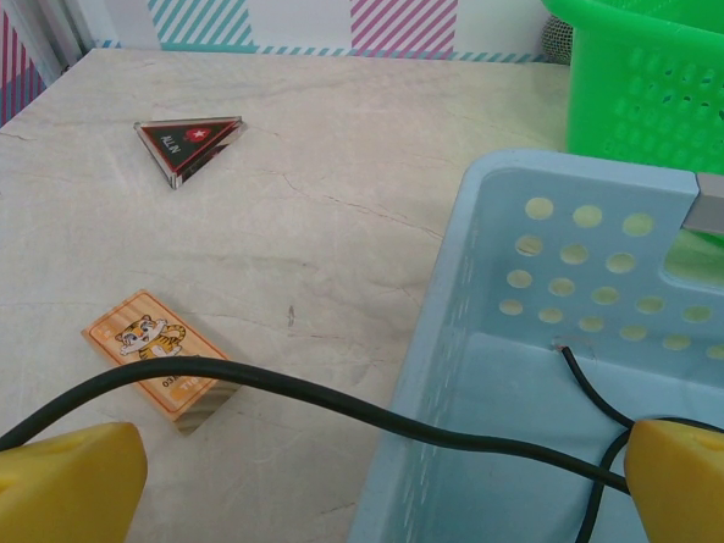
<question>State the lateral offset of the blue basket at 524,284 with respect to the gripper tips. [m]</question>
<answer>Right: 0.05 m</answer>
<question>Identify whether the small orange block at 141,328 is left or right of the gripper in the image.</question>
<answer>Left</answer>
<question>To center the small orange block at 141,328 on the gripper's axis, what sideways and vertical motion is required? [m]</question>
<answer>Left: 0.09 m; down: 0.03 m</answer>
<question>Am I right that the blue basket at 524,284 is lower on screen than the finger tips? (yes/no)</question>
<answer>No</answer>
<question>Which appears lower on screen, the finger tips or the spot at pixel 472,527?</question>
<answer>The spot at pixel 472,527</answer>
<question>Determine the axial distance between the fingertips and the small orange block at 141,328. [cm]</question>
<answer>9 cm</answer>
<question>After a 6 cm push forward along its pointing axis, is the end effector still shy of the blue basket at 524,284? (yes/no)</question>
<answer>Yes</answer>
